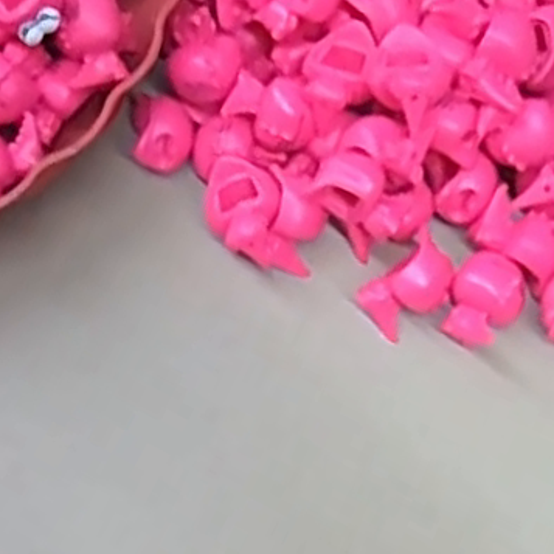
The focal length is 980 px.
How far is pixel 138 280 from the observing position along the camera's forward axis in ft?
1.127

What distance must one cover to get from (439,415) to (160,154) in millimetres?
129

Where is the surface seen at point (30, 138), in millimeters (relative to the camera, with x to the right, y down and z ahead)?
(-84, -47, 332)

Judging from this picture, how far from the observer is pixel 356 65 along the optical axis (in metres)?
0.329

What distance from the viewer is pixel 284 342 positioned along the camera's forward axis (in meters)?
0.334

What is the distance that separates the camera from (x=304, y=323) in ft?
1.106

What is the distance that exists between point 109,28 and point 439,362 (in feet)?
0.520

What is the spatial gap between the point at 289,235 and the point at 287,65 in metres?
0.059

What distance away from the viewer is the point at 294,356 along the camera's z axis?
1.091 ft

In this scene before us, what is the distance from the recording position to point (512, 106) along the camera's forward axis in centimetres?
31.3

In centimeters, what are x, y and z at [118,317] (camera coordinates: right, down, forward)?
(-5.5, 1.4, 34.1)

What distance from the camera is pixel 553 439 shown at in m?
0.320

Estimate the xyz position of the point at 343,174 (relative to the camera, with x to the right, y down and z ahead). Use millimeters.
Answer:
(21, -33, 311)

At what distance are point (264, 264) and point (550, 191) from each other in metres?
0.098

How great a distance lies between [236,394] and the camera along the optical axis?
0.328 meters

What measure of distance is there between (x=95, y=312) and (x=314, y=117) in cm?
10.2

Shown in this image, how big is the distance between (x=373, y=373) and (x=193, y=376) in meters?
0.061

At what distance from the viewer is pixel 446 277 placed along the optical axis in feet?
1.051
